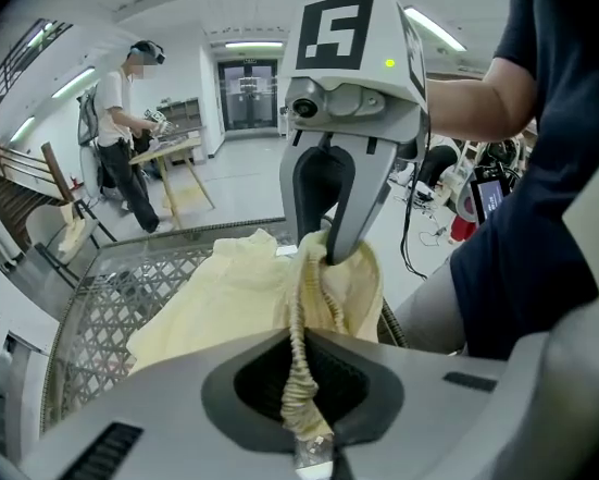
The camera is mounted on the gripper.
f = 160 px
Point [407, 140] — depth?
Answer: The camera is 3 inches from point [407, 140].
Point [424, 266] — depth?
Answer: The camera is 50 inches from point [424, 266].
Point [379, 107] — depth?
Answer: The camera is 3 inches from point [379, 107].
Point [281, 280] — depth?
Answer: The camera is 9 inches from point [281, 280].
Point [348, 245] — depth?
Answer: The camera is 4 inches from point [348, 245].
